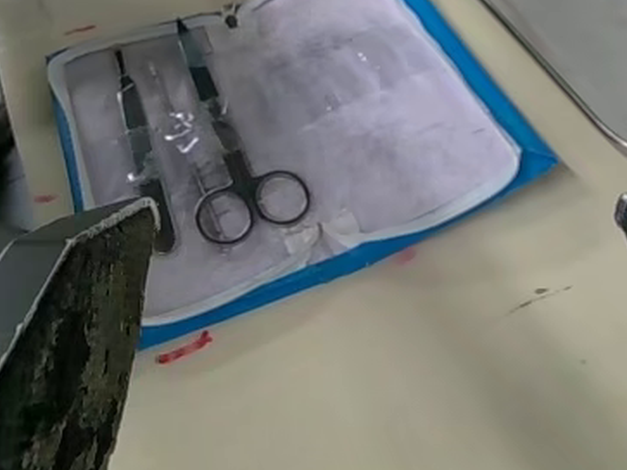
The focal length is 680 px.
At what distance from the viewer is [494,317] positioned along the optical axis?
239 mm

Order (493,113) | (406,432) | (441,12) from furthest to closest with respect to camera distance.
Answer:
(441,12) → (493,113) → (406,432)

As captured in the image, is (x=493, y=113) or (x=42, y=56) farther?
(x=42, y=56)

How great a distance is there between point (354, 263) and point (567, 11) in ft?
0.605

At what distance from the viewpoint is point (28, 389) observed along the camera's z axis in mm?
63

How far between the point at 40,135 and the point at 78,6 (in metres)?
0.097

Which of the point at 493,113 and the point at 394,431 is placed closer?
the point at 394,431

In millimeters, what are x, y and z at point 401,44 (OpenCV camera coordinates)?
(42, -91, 318)

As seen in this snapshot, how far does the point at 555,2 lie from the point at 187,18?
19.0 cm

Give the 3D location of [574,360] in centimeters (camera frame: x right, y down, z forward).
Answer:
(8.8, 4.2, 23.1)

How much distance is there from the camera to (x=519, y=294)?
0.795 feet

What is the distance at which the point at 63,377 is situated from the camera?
70mm

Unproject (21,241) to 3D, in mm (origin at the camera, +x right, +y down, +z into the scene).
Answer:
(-33, 1, 77)

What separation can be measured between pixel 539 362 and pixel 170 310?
13.0 cm

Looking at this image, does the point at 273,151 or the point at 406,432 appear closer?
the point at 406,432

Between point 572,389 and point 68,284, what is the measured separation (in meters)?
0.196

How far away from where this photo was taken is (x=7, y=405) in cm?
6.0

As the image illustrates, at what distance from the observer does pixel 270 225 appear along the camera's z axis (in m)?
0.263

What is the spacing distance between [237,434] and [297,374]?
0.027 meters

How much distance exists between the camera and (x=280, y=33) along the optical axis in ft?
1.084

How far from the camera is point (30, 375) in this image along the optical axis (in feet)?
0.209

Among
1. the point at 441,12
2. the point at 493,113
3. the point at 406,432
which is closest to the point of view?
the point at 406,432

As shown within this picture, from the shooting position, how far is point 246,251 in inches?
10.14
